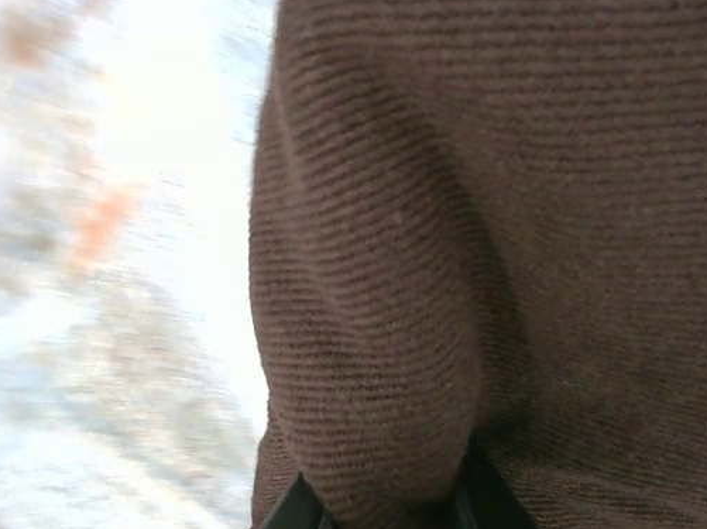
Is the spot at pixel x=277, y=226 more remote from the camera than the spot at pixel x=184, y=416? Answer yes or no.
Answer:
No
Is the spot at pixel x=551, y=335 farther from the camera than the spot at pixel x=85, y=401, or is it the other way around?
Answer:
The spot at pixel x=85, y=401
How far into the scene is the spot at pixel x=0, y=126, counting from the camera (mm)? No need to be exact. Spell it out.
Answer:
One hundred thirty-two millimetres
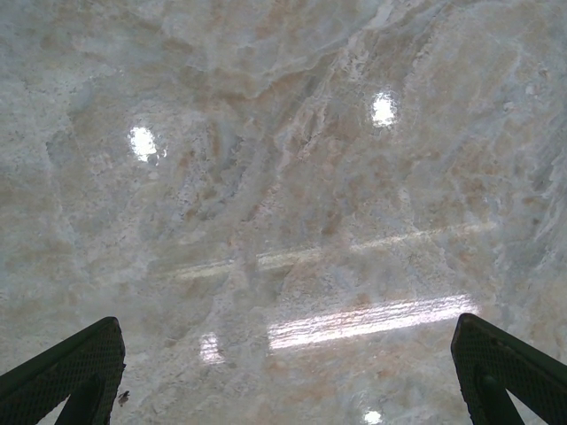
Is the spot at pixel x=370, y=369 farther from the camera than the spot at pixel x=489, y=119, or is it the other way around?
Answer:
The spot at pixel x=370, y=369
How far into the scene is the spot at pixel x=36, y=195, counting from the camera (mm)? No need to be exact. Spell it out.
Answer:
Two hundred four millimetres
